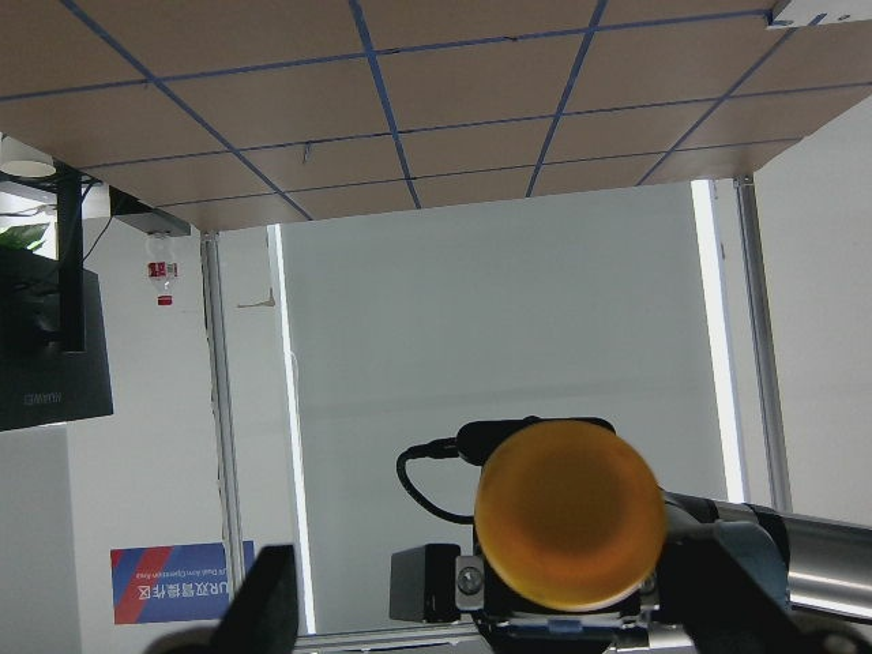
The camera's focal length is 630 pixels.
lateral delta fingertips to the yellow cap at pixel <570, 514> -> From here, 15 millimeters to the right.
